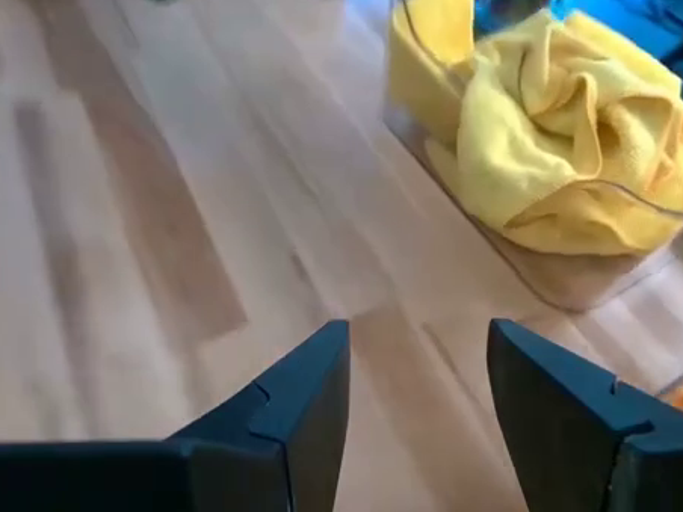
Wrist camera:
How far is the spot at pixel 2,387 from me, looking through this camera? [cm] 24.3cm
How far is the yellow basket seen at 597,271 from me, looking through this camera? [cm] 32.2cm
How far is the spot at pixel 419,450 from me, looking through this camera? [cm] 24.1cm
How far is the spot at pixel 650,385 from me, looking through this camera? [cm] 27.3cm
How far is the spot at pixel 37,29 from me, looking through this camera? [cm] 42.4cm
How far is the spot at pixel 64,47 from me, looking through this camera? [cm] 41.4cm
